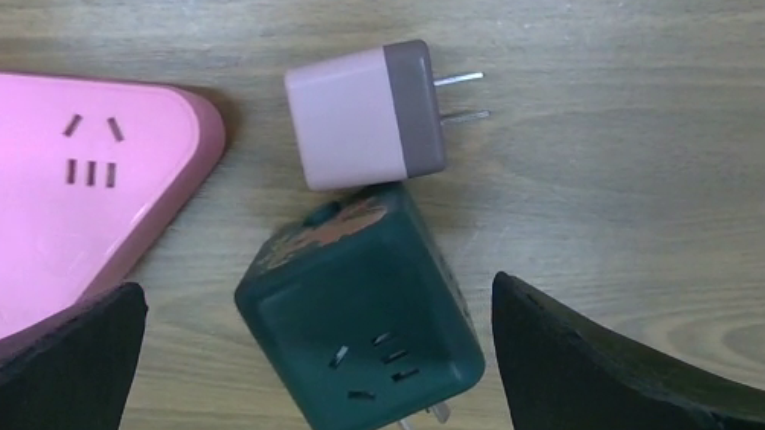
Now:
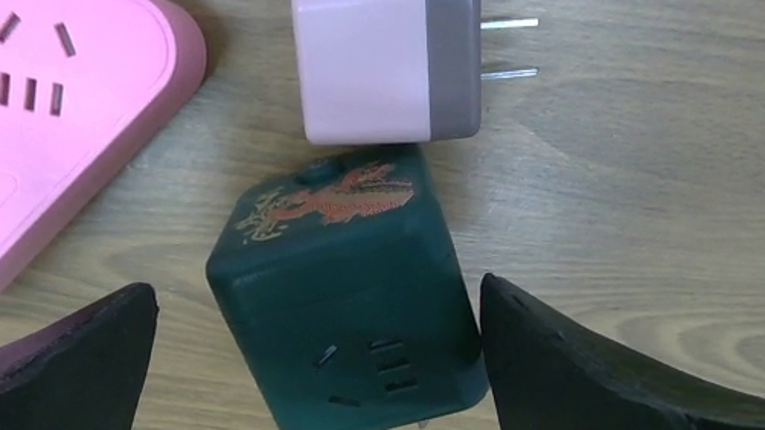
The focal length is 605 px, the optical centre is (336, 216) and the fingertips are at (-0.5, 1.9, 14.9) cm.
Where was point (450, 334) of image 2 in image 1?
[438, 322]
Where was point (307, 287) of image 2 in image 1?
[313, 298]
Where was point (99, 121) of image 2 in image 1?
[144, 188]
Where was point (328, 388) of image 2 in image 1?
[345, 385]
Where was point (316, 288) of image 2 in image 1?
[320, 297]
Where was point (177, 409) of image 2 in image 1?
out of view
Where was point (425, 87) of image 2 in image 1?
[397, 136]
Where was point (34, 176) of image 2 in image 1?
[95, 237]
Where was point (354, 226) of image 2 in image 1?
[343, 243]
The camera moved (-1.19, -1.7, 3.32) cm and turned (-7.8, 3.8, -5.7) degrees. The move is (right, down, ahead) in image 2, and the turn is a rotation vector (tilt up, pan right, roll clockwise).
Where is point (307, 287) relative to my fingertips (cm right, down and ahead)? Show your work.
Match in image 1: (313, 298)
Lens distortion: small
With the camera's turn undone = (313, 298) rotated by (7.8, -3.8, 5.7) degrees = (269, 211)
Parallax in y = 211 - 287 = -76 px
Pixels from centre = 211 - 216 = -5 px
Depth = (focal length × move down - pixels from centre × move ahead) / parallax = (605 × (-1.7) - (-5) × 3.32) / (-76) = (-1028.5 - (-16.6)) / (-76) = -1011.9 / (-76) = 13.3 cm
Right of the camera = (x - centre x) × depth / focal length = (307 - 336) × 13.3 / 605 = -0.6 cm
Down from the camera = (y - centre y) × depth / focal length = (287 - 216) × 13.3 / 605 = 1.6 cm
Offset = (right, down, depth) - fingertips = (-0.6, 1.6, 13.3) - (-0.5, 1.9, 14.9) = (-0.1, -0.3, -1.6) cm
Between the fingers? maybe
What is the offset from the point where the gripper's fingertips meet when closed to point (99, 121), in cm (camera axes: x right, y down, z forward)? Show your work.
Match in image 1: (144, 188)
Lens distortion: small
With the camera's turn undone = (144, 188) rotated by (7.8, -3.8, 5.7) degrees = (103, 81)
Parallax in y = 81 - 121 = -40 px
Pixels from centre = 81 - 216 = -135 px
Depth = (focal length × move down - pixels from centre × move ahead) / parallax = (605 × (-1.7) - (-135) × 3.32) / (-40) = (-1028.5 - (-448.2)) / (-40) = -580.3 / (-40) = 14.5 cm
Right of the camera = (x - centre x) × depth / focal length = (99 - 336) × 14.5 / 605 = -5.7 cm
Down from the camera = (y - centre y) × depth / focal length = (121 - 216) × 14.5 / 605 = -2.3 cm
Offset = (right, down, depth) - fingertips = (-5.7, -2.3, 14.5) - (-0.5, 1.9, 14.9) = (-5.2, -4.2, -0.4) cm
Between the fingers? no
